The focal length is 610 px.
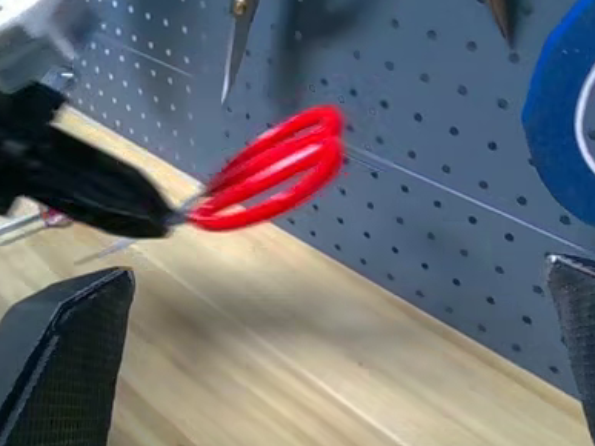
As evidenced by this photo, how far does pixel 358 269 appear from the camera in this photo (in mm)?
445

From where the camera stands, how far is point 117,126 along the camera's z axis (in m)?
0.624

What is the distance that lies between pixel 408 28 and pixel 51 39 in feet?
0.621

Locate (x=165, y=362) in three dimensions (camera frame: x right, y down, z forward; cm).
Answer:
(-8.2, 8.7, 37.1)

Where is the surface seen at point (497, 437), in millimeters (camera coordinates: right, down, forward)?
(112, 120, 335)

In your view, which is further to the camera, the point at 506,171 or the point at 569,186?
the point at 506,171

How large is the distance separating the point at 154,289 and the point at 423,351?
18.9 cm

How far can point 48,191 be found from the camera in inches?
11.00

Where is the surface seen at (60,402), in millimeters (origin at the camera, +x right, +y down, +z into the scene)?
(-29, 22, 71)

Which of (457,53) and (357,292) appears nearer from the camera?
(457,53)

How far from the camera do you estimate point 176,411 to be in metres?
0.340

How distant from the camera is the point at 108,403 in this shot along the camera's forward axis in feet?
0.291

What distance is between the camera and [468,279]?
387 mm

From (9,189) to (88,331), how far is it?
22.2 centimetres

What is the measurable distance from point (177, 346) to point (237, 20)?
204 millimetres

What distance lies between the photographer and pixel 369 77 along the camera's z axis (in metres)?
0.375

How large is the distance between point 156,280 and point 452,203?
213 mm

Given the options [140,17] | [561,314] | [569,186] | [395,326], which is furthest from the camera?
[140,17]

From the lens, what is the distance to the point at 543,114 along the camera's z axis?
22.7cm

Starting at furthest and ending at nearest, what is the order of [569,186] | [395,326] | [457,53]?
[395,326] → [457,53] → [569,186]

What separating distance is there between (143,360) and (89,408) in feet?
0.999

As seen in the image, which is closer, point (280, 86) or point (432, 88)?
point (432, 88)

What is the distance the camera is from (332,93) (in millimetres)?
403
